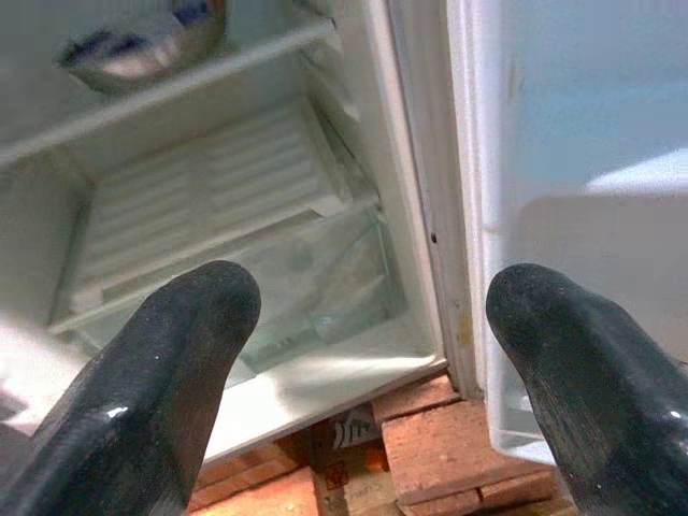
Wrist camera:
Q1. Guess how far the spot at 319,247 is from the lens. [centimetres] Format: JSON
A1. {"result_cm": 51.0}

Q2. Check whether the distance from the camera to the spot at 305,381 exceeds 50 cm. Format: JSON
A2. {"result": true}

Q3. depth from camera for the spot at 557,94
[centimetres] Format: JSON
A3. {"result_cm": 22.1}

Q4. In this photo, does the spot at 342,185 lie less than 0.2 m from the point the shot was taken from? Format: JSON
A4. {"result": false}

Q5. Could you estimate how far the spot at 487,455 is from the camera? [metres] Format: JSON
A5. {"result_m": 0.550}

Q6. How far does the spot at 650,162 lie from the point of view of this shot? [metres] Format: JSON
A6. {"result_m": 0.200}

